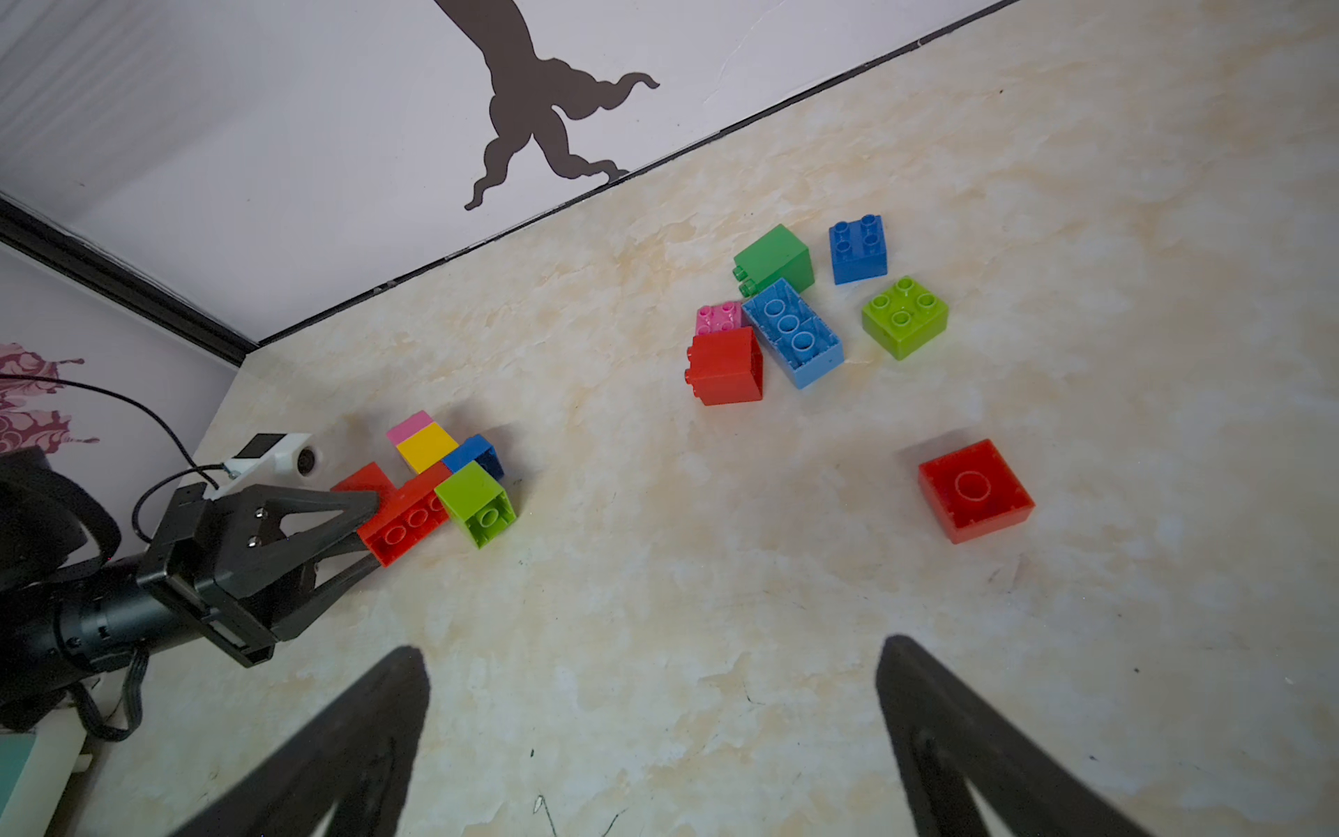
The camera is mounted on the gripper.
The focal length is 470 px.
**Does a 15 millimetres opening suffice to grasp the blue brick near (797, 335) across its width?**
no

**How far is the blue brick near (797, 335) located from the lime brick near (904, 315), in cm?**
5.8 centimetres

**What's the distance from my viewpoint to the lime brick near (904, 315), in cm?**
26.0 centimetres

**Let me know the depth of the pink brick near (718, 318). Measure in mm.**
320 millimetres

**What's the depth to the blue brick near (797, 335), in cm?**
28.3 centimetres

